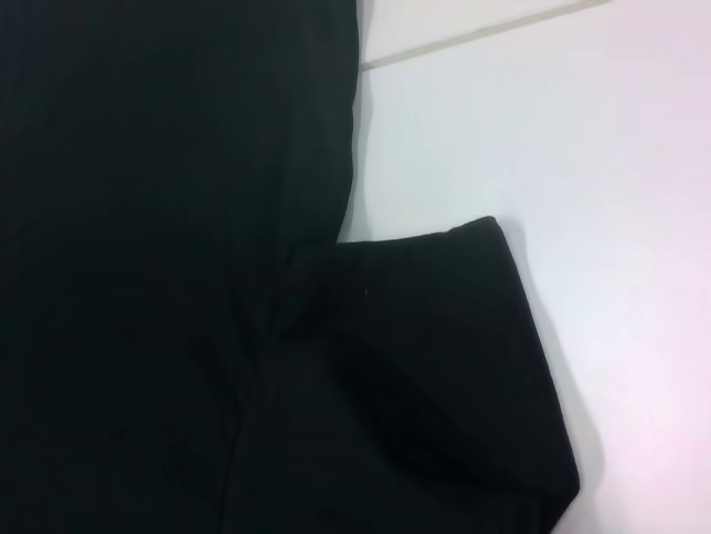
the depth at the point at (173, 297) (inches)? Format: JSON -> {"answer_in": 12.0}
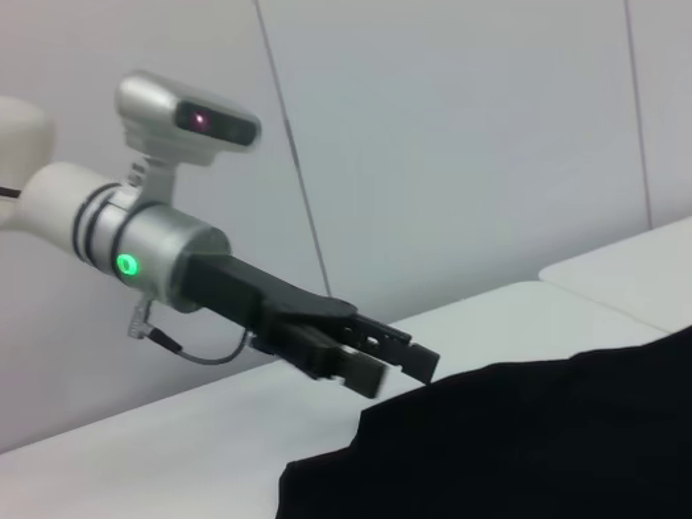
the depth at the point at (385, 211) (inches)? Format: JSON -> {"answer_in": 34.4}
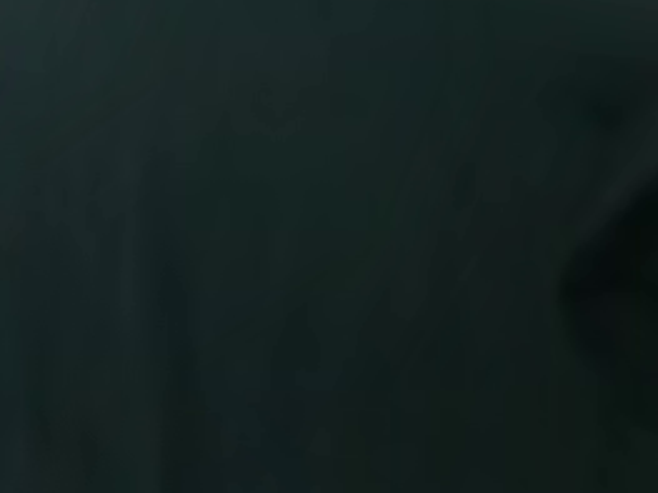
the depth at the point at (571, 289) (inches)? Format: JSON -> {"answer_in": 9.9}
